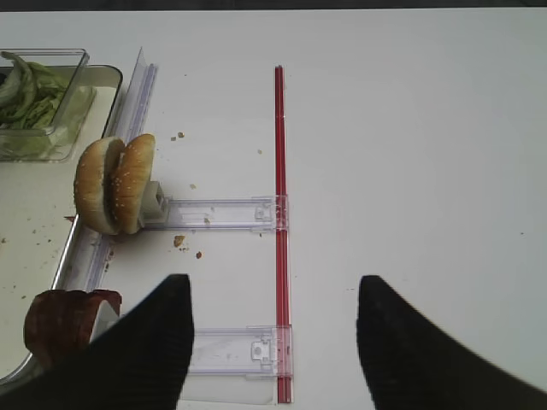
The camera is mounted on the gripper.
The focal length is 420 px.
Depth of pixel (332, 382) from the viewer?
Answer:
311 mm
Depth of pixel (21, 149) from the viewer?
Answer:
422 mm
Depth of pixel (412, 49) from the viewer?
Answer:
533 mm
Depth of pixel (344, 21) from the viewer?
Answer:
573 mm
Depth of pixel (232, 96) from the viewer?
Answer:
489 mm
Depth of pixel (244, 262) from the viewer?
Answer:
367 mm
